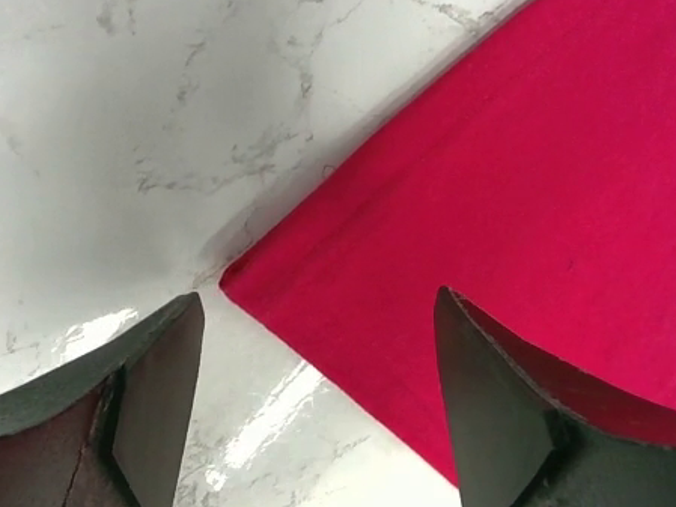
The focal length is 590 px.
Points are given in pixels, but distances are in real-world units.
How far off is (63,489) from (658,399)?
10.57 inches

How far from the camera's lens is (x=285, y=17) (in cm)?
14.7

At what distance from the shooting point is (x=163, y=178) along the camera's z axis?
0.487ft

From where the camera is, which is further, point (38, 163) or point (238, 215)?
point (238, 215)

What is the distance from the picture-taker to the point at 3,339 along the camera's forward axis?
146mm

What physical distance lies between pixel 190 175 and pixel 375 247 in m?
0.062

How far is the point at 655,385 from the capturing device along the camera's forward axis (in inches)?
10.46

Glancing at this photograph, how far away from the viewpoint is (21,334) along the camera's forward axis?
147mm

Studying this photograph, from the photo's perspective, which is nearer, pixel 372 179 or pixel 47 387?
pixel 47 387

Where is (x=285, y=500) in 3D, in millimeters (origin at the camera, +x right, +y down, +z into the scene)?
(-18, 85, 204)

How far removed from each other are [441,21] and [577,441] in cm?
13.0

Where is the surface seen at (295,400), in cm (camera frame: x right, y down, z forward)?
(-1.4, 4.7, 19.1)

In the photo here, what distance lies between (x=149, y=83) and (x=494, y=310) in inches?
5.46

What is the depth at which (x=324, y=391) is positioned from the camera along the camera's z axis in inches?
7.67

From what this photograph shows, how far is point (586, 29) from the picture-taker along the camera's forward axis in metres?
0.186

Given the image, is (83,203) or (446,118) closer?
(83,203)

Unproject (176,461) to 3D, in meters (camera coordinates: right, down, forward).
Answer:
(-0.034, 0.044, 0.126)

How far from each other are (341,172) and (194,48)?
0.173 ft

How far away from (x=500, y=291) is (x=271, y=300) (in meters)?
0.085

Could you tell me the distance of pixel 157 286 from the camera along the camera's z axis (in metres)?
0.158

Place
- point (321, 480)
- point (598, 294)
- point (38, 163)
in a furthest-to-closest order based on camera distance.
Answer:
point (598, 294)
point (321, 480)
point (38, 163)

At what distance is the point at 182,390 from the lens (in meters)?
0.130

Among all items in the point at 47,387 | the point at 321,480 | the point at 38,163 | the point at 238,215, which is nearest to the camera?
the point at 47,387
